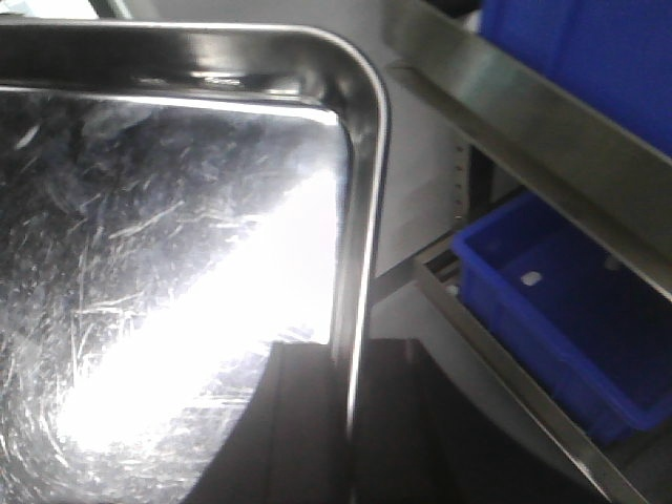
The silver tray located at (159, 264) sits 17.1 cm from the camera.
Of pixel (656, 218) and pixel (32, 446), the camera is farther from pixel (656, 218).
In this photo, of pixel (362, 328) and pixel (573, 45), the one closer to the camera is pixel (362, 328).
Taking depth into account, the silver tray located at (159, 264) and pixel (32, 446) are 6.6 cm apart.
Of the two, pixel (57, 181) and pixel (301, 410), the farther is pixel (57, 181).
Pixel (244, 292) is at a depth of 16.7 cm.
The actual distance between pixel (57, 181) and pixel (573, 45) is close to 36.8 cm.
